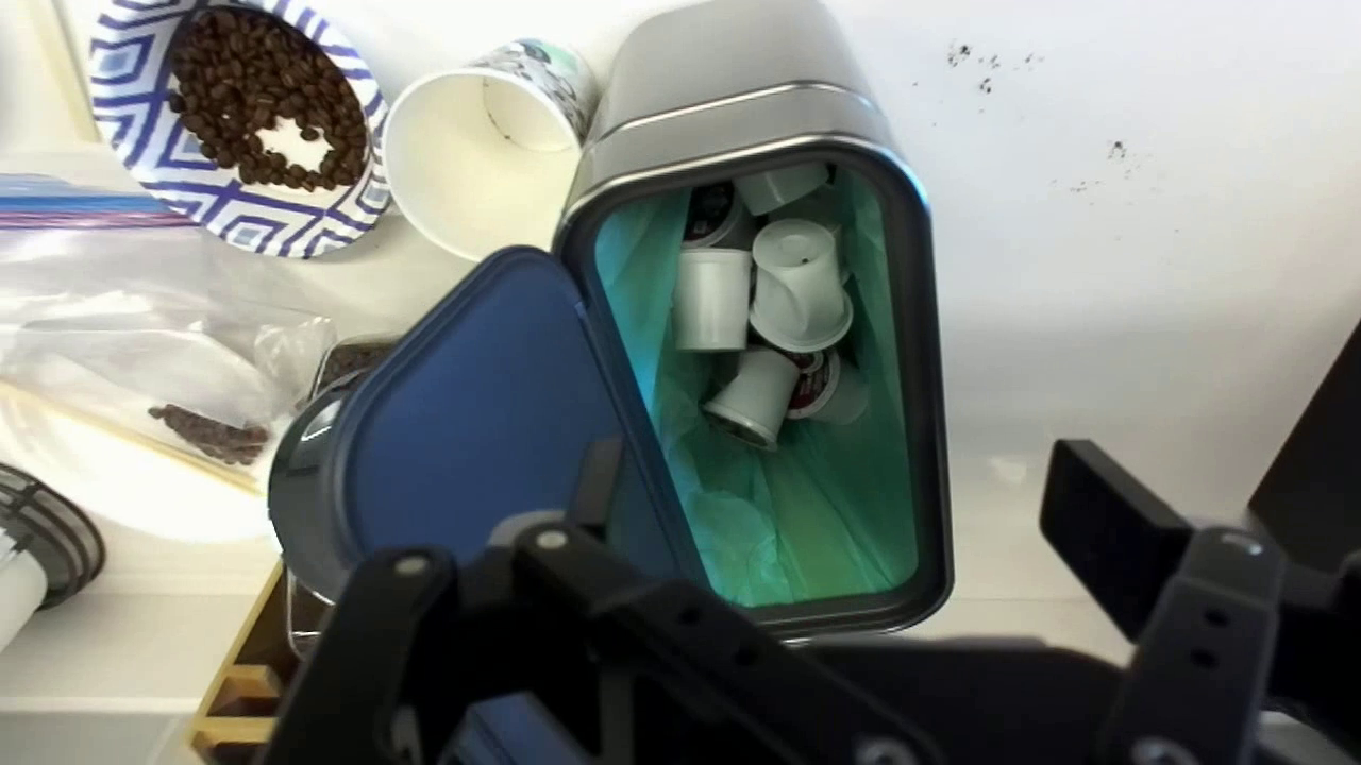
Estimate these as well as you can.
<question>Length of the pods at (799, 282) (longest side)? Reply in plain English.</question>
<answer>It comes to about 2.4 inches.</answer>
<question>For this image, determine the depth of the pods at (799, 282). Reply in plain English.</question>
<answer>Estimated at 13.5 inches.</answer>
<question>Quick check: width of the pods at (799, 282)? Reply in plain English.</question>
<answer>About 1.6 inches, judging by the image.</answer>
